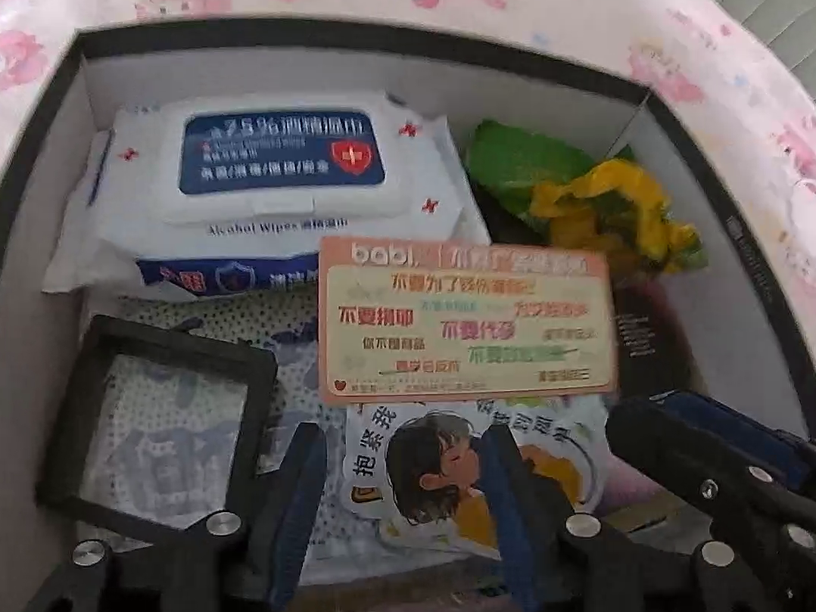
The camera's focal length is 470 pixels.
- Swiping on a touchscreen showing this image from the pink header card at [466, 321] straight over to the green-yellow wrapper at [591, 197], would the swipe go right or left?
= right
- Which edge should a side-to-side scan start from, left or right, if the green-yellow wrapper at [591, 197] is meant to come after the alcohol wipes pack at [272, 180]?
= left
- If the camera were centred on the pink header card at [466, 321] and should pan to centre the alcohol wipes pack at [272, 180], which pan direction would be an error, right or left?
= right
